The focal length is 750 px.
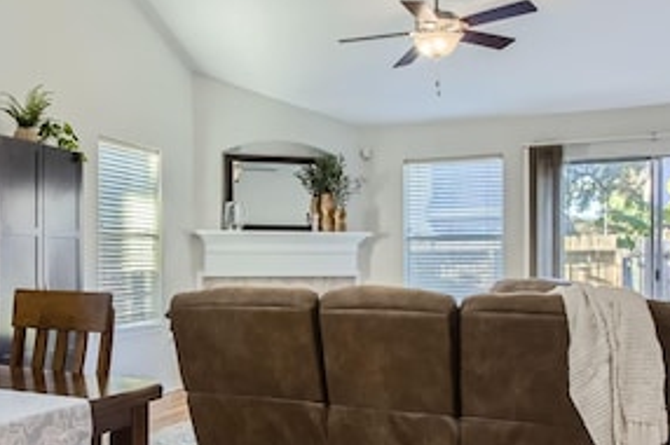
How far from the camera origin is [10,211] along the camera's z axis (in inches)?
155

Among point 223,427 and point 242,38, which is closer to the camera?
point 223,427

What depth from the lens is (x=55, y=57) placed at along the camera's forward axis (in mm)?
4917

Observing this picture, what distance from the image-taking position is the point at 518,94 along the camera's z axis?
6.95 meters

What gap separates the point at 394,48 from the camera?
20.2 feet

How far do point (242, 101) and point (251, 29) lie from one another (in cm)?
113

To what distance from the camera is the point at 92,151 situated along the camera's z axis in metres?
5.25

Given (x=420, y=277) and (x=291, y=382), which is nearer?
(x=291, y=382)

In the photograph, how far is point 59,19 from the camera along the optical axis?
498cm

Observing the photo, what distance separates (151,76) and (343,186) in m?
2.25

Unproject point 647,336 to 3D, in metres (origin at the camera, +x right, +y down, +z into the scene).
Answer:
(1.17, 0.45, 3.19)

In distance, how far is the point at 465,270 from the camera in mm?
7578

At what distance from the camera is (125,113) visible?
5.64 meters

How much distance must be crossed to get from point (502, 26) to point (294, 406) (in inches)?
135

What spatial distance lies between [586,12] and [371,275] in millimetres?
3183

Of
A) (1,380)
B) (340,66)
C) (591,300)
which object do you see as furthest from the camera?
(340,66)

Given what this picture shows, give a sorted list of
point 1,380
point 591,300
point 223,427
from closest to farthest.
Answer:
point 1,380 < point 591,300 < point 223,427

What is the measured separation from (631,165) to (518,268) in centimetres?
126

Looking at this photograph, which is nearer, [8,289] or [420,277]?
[8,289]

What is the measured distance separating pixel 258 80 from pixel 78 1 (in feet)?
6.61

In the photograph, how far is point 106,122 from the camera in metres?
5.42

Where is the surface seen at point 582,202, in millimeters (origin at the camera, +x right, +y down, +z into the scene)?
(2126, -156, 7356)

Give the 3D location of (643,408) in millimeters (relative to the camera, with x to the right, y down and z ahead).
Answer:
(1135, 717, 3127)
